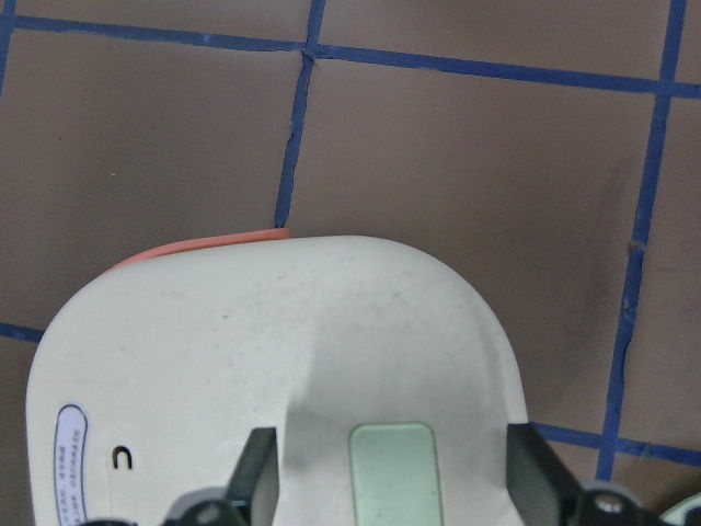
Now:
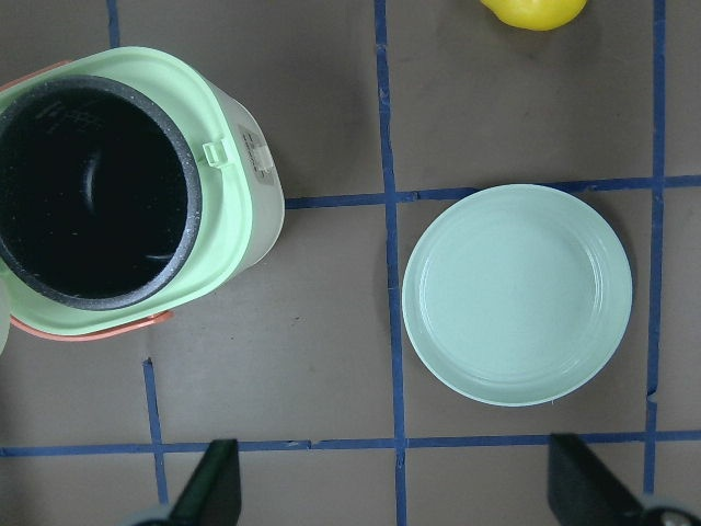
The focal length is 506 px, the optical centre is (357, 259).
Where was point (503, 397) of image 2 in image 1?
out of view
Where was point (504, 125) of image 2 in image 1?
out of view
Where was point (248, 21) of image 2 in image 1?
[467, 176]
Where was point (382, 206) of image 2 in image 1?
[595, 451]
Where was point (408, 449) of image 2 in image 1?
out of view
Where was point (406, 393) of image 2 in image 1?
out of view
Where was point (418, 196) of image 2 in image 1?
[650, 451]
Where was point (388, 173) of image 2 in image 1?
[612, 411]
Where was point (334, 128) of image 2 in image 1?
[551, 335]
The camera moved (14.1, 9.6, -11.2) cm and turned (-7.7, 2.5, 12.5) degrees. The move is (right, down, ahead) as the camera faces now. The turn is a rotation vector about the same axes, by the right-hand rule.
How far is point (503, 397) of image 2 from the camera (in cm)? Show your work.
Match in image 1: out of view, so can't triangulate
Depth by eye ≈ 47.3 cm
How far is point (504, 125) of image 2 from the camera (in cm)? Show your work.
Match in image 1: out of view, so can't triangulate
Depth by eye ≈ 45.4 cm
